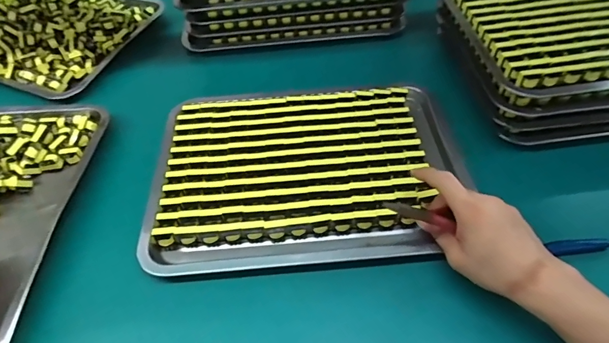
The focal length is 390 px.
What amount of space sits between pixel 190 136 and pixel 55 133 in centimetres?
19.9

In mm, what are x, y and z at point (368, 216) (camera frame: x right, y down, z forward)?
(70, 49, 424)

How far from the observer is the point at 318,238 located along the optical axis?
440mm

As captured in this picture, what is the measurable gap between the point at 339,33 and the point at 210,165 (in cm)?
35.9

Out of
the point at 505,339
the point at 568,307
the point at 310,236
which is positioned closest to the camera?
the point at 568,307

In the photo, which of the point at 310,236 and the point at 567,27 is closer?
the point at 310,236

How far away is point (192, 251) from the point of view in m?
0.436

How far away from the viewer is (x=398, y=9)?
0.690 metres

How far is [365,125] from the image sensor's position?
1.708 feet

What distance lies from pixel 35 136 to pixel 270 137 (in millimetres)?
304

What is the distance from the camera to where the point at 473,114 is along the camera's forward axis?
58.3 cm

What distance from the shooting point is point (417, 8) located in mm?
664

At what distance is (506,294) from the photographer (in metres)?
0.348

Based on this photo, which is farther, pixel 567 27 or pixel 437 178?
pixel 567 27

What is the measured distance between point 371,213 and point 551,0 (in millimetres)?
468

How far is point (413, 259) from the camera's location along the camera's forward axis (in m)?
0.400

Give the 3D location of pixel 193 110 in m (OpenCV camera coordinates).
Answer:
(-0.158, -0.087, 0.557)

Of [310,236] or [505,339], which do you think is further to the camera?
[310,236]

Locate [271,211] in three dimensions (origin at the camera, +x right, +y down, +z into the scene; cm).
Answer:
(-3.8, 4.6, 44.4)

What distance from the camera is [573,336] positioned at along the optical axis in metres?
0.321

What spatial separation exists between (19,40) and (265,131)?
1.470ft

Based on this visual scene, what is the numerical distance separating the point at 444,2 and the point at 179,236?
0.507 m

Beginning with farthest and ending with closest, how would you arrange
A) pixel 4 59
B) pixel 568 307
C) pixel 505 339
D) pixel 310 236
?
pixel 4 59, pixel 310 236, pixel 505 339, pixel 568 307
